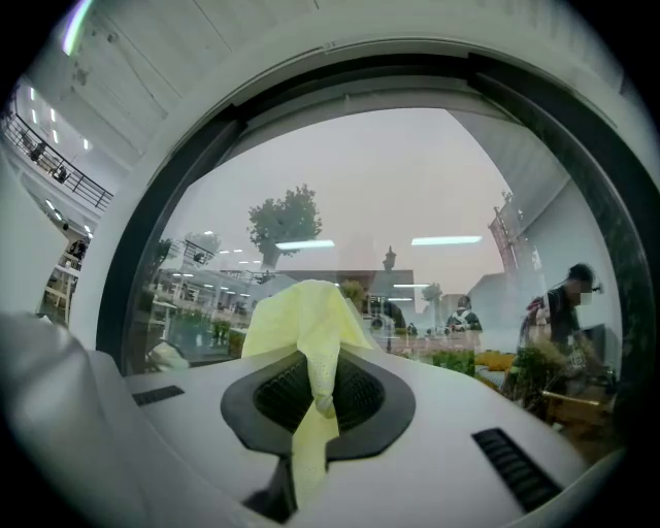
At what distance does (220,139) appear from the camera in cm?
74.8

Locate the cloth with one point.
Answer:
[305,314]

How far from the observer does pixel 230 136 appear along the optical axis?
81.6 cm
